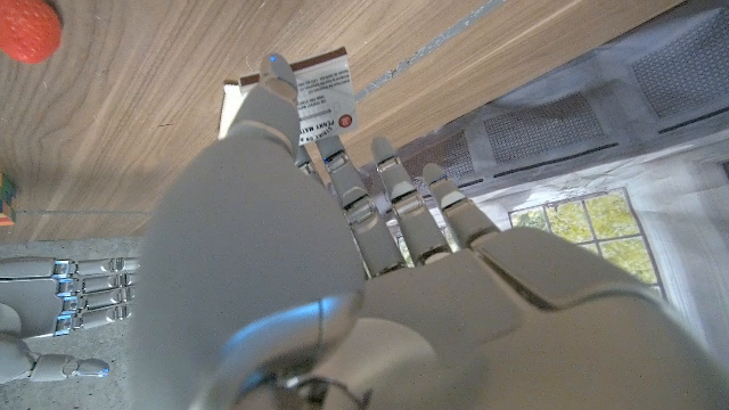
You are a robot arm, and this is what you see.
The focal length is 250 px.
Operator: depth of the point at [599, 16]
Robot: 37.4 centimetres
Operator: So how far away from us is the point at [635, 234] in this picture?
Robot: 38.6 centimetres
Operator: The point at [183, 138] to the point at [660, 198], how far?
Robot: 72.5 centimetres
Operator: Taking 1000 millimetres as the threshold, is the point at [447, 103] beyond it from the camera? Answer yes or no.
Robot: No
